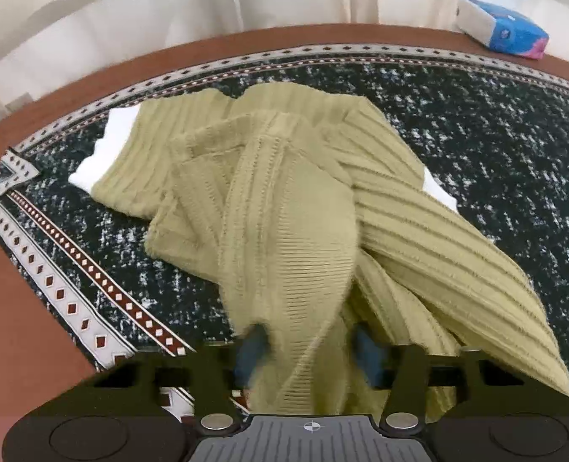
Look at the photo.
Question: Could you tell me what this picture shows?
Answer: A crumpled, ribbed fabric item lies on a dark speckled surface with a patterned border, with a small box near the back and the dark gripper along the bottom edge.

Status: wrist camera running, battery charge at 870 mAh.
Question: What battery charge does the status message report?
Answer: 870 mAh

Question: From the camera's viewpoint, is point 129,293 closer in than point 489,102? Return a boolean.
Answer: true

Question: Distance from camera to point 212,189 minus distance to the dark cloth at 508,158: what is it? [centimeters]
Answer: -3.5 centimetres

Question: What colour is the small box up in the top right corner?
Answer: The small box is mostly light blue with some pink.

